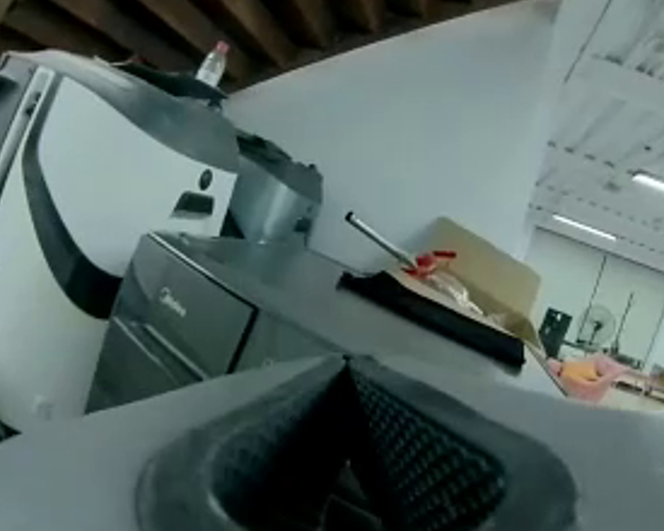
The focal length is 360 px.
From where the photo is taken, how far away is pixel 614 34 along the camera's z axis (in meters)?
1.46

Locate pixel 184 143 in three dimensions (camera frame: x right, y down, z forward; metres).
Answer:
(-0.324, -0.254, 0.729)

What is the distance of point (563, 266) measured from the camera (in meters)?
5.45

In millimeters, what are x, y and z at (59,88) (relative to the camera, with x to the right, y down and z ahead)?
(-581, -340, 600)

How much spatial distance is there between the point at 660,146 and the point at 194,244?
378.7 centimetres

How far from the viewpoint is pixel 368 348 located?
37.6 centimetres

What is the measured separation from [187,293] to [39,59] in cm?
75.0

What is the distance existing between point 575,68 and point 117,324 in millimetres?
2774

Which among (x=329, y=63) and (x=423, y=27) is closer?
(x=423, y=27)

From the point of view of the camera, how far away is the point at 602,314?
16.827 ft

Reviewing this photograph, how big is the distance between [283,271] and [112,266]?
0.39 meters

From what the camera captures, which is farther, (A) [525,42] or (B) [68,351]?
(A) [525,42]

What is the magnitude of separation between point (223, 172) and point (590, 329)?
6.28 m

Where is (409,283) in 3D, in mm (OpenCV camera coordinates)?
(214, 54, 1018)

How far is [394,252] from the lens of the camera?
1213mm

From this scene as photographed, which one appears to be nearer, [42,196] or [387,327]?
[387,327]

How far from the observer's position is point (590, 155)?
325.0 centimetres

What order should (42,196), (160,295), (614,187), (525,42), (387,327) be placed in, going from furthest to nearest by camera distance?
(614,187), (525,42), (42,196), (387,327), (160,295)

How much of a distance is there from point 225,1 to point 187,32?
0.28 metres

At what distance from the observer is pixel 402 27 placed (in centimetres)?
161.2

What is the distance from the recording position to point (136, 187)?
2.219 ft

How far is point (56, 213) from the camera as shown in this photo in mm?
621

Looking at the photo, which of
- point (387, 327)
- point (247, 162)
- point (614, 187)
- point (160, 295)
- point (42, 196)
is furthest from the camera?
point (614, 187)
